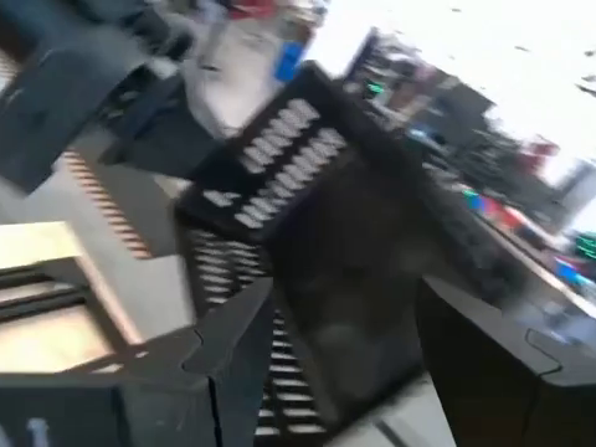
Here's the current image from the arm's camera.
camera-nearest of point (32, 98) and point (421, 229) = Point (32, 98)
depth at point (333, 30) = 431.3 cm
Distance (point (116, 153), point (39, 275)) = 48.0 cm
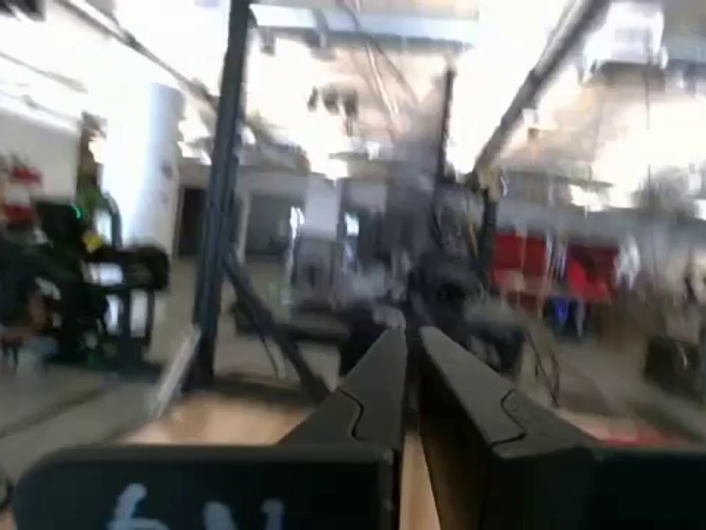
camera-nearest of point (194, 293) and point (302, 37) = Point (194, 293)
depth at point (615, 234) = 389.9 cm
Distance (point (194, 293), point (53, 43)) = 353.2 cm
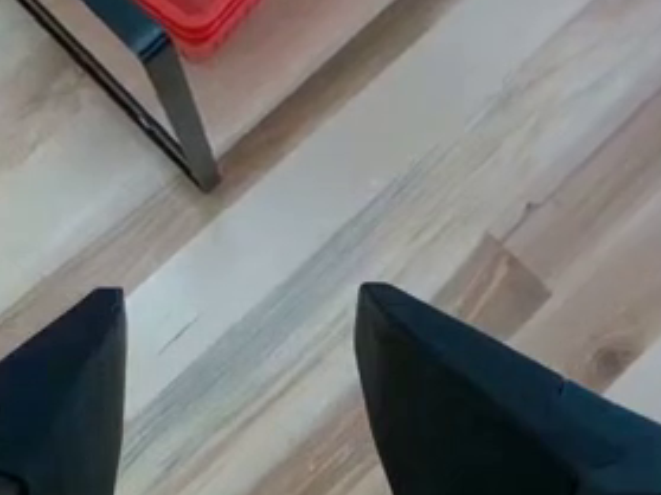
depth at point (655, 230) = 39.9 cm
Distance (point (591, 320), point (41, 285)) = 25.8 cm
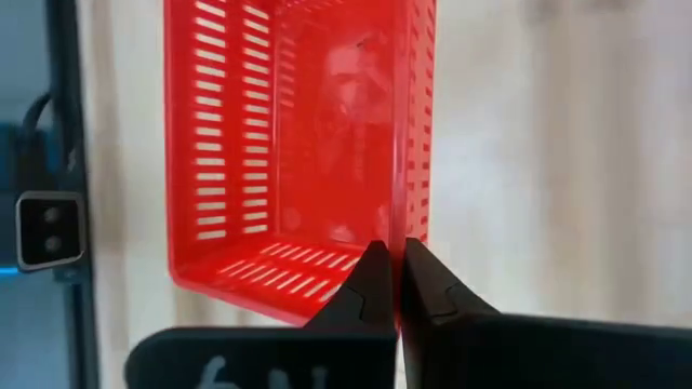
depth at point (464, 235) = 25.2 cm
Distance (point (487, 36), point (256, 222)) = 20.6 cm
